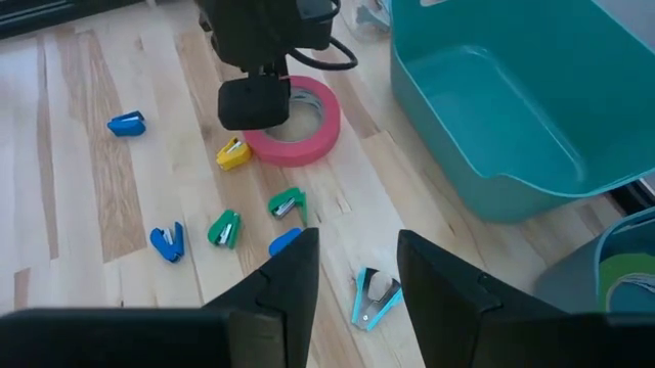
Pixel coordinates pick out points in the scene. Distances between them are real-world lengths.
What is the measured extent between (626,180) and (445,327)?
0.261m

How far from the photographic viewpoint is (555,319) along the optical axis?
4.1 cm

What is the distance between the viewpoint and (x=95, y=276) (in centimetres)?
34.0

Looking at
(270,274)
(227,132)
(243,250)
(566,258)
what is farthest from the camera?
(227,132)

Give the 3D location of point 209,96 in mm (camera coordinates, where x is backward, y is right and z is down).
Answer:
(-437, -157, -118)

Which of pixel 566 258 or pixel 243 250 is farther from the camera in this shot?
pixel 243 250

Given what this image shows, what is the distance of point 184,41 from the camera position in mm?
483

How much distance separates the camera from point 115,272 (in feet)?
1.118

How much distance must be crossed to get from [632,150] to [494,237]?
152mm

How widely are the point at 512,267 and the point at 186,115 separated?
41.8 cm

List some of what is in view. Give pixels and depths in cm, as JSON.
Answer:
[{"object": "small staplers", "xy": [222, 229], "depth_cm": 34.3}]

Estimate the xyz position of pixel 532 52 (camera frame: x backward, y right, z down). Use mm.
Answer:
(-395, 245, -160)

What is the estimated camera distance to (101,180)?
38.7cm

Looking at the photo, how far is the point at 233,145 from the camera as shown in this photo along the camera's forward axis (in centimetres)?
38.6

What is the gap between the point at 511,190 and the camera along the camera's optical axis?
26.7cm

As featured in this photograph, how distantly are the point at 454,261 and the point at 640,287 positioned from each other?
36.1 cm

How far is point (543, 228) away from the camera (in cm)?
35.1

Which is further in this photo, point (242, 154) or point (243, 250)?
point (242, 154)
